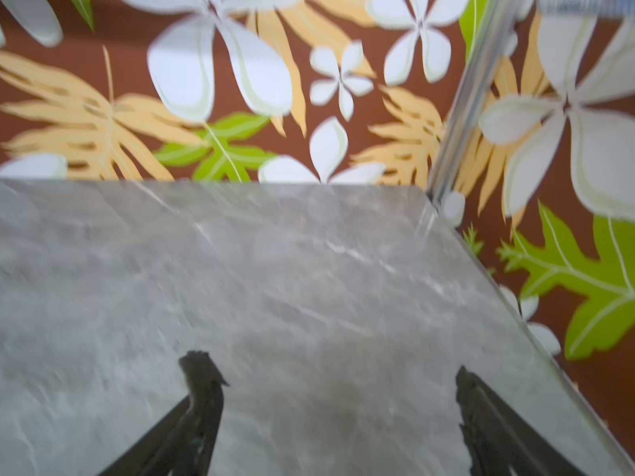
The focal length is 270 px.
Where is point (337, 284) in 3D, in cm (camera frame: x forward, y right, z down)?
(31.3, 2.5, 5.1)

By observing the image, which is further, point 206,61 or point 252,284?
point 206,61

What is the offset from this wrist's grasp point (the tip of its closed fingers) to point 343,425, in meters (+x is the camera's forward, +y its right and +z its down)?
(0.113, 0.014, 0.087)

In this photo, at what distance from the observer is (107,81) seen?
375 millimetres

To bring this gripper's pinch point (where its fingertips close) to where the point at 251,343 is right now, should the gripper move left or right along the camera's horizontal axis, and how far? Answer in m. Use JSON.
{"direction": "left", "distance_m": 0.067}

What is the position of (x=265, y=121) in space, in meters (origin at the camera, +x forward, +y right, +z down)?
(0.419, -0.078, -0.169)

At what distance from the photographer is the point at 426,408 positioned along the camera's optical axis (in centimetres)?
21.8

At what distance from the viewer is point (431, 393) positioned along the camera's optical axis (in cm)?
22.7

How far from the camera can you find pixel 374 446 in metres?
0.198

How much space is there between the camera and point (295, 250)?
35.0 cm

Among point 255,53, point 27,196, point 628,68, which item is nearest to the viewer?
point 628,68

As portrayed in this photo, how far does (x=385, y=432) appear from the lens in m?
0.205

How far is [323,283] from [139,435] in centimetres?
19.1

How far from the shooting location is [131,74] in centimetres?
37.2

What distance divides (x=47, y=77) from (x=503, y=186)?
62.4cm

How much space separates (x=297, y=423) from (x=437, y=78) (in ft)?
1.518

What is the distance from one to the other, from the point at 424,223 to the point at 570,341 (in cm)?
21.9

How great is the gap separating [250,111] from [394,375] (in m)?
0.380

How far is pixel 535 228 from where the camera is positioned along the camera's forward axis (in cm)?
32.1

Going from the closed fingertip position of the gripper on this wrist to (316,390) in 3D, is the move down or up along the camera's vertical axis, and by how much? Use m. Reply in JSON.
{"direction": "down", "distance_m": 0.070}

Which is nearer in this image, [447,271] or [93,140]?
[447,271]

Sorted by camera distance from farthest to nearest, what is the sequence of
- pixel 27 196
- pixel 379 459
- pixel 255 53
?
pixel 27 196, pixel 255 53, pixel 379 459

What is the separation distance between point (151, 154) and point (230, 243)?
0.688 feet

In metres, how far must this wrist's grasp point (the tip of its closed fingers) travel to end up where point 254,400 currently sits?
0.155

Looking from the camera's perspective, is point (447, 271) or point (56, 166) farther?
point (56, 166)

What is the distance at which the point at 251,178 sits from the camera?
0.474 meters

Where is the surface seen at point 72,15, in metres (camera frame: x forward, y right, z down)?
(0.333, -0.281, -0.241)
